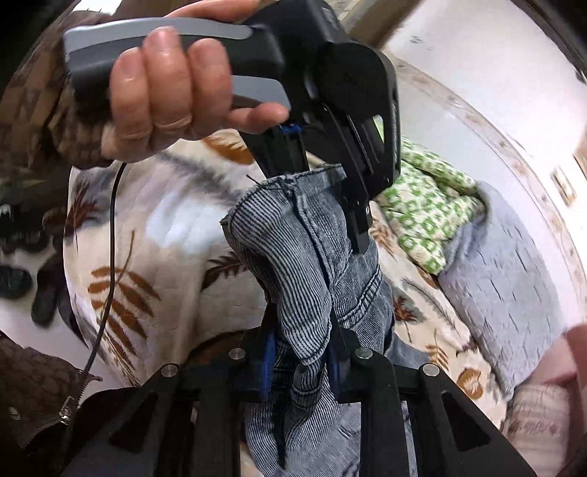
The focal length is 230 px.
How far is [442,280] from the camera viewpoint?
1.762ft

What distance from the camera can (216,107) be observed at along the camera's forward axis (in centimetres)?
6.1

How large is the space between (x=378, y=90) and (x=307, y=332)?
0.114 m

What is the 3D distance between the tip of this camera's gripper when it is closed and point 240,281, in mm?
115

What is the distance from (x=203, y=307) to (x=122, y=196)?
17.0cm

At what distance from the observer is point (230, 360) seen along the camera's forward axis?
72 millimetres

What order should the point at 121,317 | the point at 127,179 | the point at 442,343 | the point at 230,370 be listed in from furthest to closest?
1. the point at 442,343
2. the point at 127,179
3. the point at 121,317
4. the point at 230,370

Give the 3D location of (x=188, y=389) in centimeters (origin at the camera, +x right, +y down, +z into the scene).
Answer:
(-3.6, 4.6, 5.8)

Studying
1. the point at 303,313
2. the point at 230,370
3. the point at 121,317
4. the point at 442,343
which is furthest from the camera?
the point at 442,343

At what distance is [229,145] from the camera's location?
359 millimetres

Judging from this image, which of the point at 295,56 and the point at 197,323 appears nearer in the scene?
the point at 295,56

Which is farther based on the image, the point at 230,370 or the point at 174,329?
the point at 174,329

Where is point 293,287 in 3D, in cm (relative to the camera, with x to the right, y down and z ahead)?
(-0.2, 1.5, 9.1)

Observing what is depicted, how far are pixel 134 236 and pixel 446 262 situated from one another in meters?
0.662

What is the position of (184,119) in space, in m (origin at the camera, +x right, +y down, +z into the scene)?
(-0.038, -0.044, 0.060)

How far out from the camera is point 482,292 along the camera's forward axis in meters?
0.464

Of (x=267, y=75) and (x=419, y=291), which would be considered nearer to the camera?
(x=267, y=75)

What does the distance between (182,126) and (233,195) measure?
25.6 cm

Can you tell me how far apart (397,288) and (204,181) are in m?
0.385

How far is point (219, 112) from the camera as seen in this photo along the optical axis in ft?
0.210

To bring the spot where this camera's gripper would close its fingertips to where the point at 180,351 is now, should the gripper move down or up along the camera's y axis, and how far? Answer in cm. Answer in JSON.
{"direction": "down", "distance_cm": 4.9}

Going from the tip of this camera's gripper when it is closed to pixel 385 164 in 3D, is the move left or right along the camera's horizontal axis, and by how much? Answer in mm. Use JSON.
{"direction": "right", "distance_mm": 51}

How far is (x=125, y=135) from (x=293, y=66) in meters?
0.076

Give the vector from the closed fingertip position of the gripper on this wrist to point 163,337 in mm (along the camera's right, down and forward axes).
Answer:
(-117, 39, 32)

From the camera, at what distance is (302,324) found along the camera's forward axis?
0.091 meters

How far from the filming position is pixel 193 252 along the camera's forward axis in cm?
21.9

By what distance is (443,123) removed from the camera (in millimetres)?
720
